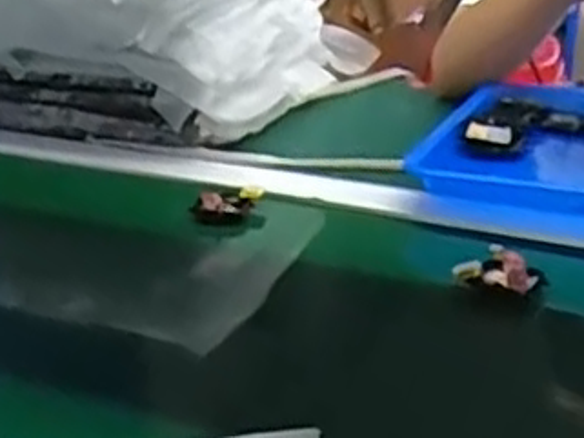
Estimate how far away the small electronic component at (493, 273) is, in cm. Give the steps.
Opposite edges: (455, 265), (545, 282)
Real span ≈ 6.3 cm
Span in the image = √((545 - 455)² + (282 - 265)²) = 92 px
Focal length ≈ 1050 px
Depth = focal length · real span / span in the image = 1050 · 6.3 / 92 = 71.9 cm
